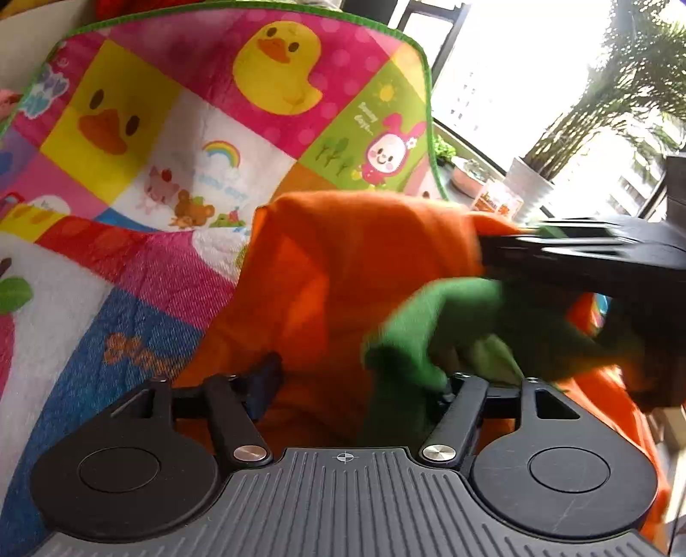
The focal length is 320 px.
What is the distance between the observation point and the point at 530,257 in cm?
13.3

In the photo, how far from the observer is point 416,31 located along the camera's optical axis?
2220mm

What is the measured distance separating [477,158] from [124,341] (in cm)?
238.2

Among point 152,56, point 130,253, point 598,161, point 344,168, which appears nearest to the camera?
point 130,253

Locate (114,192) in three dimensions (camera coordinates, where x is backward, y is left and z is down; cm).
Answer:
(-33.6, 30.6, -12.2)

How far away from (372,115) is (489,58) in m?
2.303

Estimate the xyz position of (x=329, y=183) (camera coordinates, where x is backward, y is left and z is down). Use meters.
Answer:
(-0.461, 0.023, -0.148)

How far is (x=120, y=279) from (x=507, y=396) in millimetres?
202

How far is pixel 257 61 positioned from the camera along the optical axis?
11.99 inches

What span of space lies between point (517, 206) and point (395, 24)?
2355 mm

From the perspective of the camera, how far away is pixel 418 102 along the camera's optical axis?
433mm

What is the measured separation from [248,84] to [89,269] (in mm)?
286

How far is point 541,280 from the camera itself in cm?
12.9

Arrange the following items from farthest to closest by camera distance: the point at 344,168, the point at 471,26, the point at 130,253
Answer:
the point at 471,26 → the point at 344,168 → the point at 130,253

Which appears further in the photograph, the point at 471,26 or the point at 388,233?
the point at 471,26

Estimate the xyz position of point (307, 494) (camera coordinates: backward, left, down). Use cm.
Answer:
(-5.0, 0.7, 3.9)

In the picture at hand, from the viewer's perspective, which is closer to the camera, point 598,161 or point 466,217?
point 466,217

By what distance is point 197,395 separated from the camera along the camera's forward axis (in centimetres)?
8.4

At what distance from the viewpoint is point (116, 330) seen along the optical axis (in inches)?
5.58

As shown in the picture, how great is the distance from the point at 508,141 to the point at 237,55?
228.8 centimetres

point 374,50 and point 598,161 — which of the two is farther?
point 598,161

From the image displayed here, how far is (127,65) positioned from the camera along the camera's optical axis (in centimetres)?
28.4

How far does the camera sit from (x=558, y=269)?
0.399 ft
